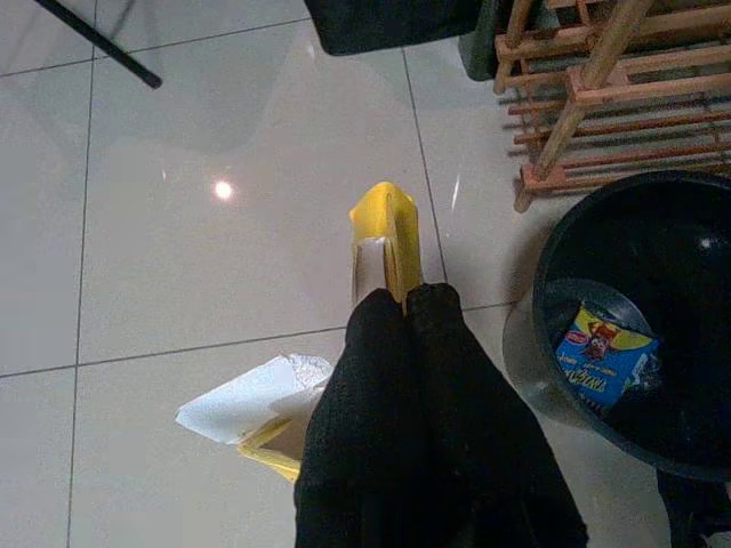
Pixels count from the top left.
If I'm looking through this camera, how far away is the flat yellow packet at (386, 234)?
Approx. 12.5 centimeters
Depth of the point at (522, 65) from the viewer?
Approx. 67.4 centimeters
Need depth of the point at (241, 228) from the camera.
Approx. 76.7 centimeters
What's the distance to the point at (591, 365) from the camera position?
Approx. 59.4 centimeters
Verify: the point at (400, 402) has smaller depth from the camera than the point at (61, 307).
Yes
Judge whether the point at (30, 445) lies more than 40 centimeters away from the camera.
Yes
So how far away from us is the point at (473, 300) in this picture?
Approx. 69.0 centimeters
